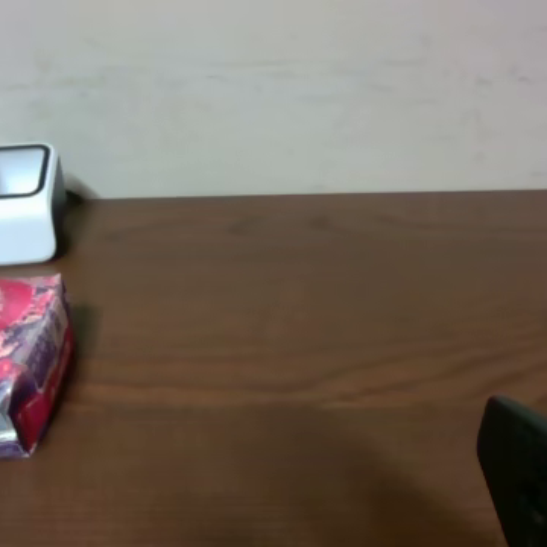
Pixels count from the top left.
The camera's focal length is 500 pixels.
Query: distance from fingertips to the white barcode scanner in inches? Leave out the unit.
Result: 17.0
